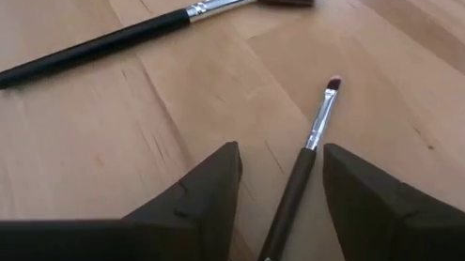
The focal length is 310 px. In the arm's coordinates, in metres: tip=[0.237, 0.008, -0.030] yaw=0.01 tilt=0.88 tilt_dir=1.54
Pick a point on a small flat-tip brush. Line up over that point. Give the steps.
Small flat-tip brush: at (304, 155)
Spot straight below the gripper: (282, 157)
Error right in the image: about 0.007 m
Error up in the image: about -0.001 m
Image right, in the arm's axes = (cos(yaw), sin(yaw)) = (cos(0.01), sin(0.01)) = (1.000, 0.010)
Image up, in the arm's axes = (-sin(yaw), cos(yaw)) = (-0.010, 1.000)
Move = error right * image right + error up * image up = 0.007 * (1.000, 0.010) + (-0.001) * (-0.010, 1.000) = (0.007, -0.001) m
New position = tip + move = (0.237, 0.008) + (0.007, -0.001) = (0.244, 0.007) m
Distance to move = sqrt(0.007^2 + (-0.001)^2) = 0.007 m
Lined up before the move (within 0.02 m)? 0.007 < 0.02, so yes
